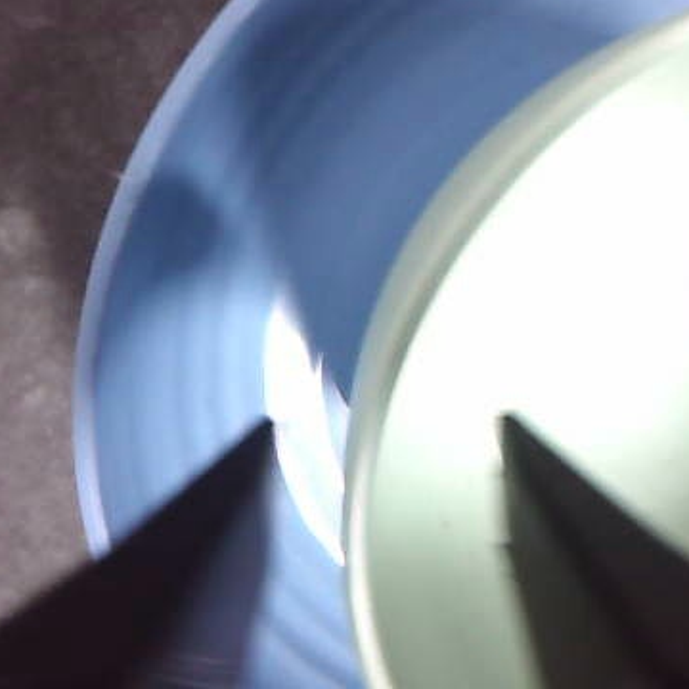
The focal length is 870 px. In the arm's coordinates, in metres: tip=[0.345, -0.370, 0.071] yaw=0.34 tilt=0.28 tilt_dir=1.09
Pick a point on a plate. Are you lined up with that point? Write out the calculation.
Plate: pixel (318, 115)
Where the gripper would land: (354, 357)
Error right in the picture ≈ -0.007 m
Error up in the picture ≈ 0.044 m
Picture right, in the arm's axes = (cos(yaw), sin(yaw)) = (cos(0.34), sin(0.34)) = (0.943, 0.333)
Picture up, in the arm's axes = (-sin(yaw), cos(yaw)) = (-0.333, 0.943)
Move = error right × picture right + error up × picture up = -0.007 × (0.943, 0.333) + 0.044 × (-0.333, 0.943) = (-0.021, 0.039) m
Target = tip + move = (0.345, -0.370) + (-0.021, 0.039) = (0.324, -0.331) m
Distance to move = √((-0.021)² + 0.039²) = 0.044 m
Lined up (within 0.02 m)? 0.044 ≥ 0.02, so no
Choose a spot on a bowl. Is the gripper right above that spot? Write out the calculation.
Bowl: pixel (684, 345)
Where the gripper would land: (354, 357)
Error right in the picture ≈ 0.063 m
Error up in the picture ≈ 0.000 m
Picture right, in the arm's axes = (cos(yaw), sin(yaw)) = (cos(0.34), sin(0.34)) = (0.943, 0.333)
Picture up, in the arm's axes = (-sin(yaw), cos(yaw)) = (-0.333, 0.943)
Move = error right × picture right + error up × picture up = 0.063 × (0.943, 0.333) + 0.000 × (-0.333, 0.943) = (0.059, 0.021) m
Target = tip + move = (0.345, -0.370) + (0.059, 0.021) = (0.404, -0.349) m
Distance to move = √(0.059² + 0.021²) = 0.063 m
Lined up (within 0.02 m)? 0.063 ≥ 0.02, so no
